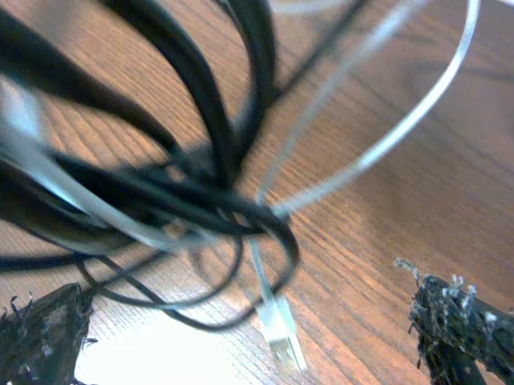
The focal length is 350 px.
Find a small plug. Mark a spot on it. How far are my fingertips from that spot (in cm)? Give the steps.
Where the fingertips would meet: pixel (240, 318), depth: about 9.5 cm
Small plug: pixel (273, 311), depth: about 26.4 cm
Ahead = object depth - fingertip depth = 26.4 - 9.5 = 16.9 cm
Right of the fingertips: about 2.5 cm
Down from the fingertips: about 5.7 cm
Straight-line distance = sqrt(ahead^2 + right^2 + down^2) = sqrt(16.9^2 + 2.5^2 + 5.7^2) = 18.0 cm
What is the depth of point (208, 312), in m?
0.27
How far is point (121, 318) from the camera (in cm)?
28.7
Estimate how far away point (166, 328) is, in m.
0.28
